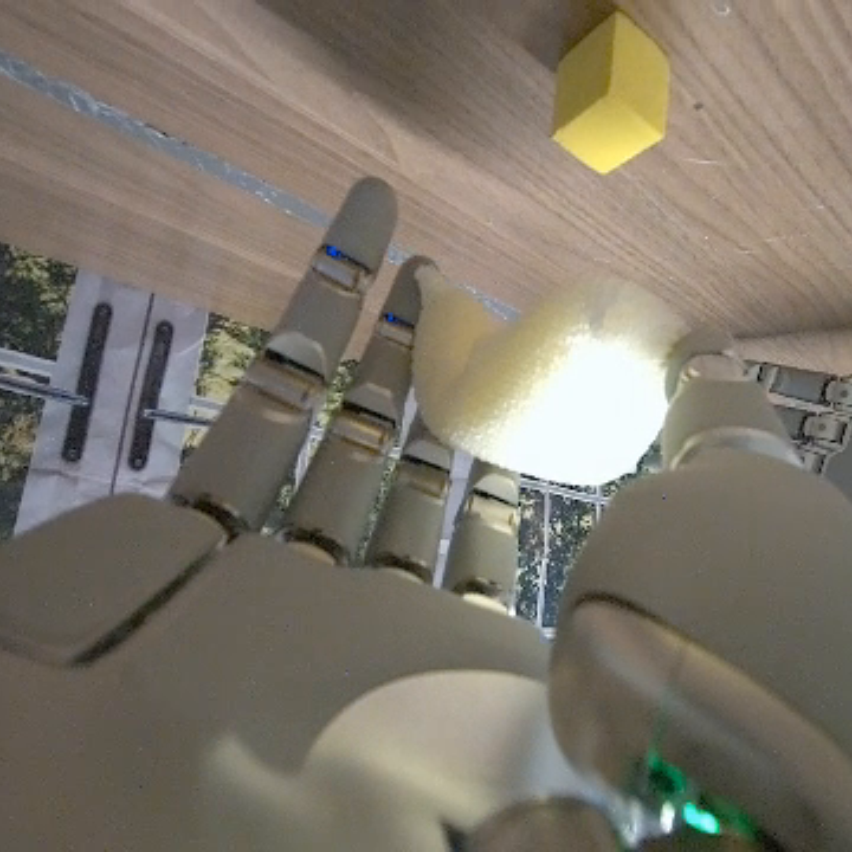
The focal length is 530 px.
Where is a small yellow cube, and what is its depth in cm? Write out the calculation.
Position in the image: (614, 67)
Opposite edges: (568, 54), (655, 141)
Apparent size = √((655 − 568)² + (141 − 54)²) = 123 px
Actual size ≈ 3.6 cm
Depth = focal length × actual size / apparent size = 530 × 3.6 / 123 = 15.5 cm
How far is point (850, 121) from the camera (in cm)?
17.5
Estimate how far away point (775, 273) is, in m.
0.276
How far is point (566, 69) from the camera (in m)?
0.164
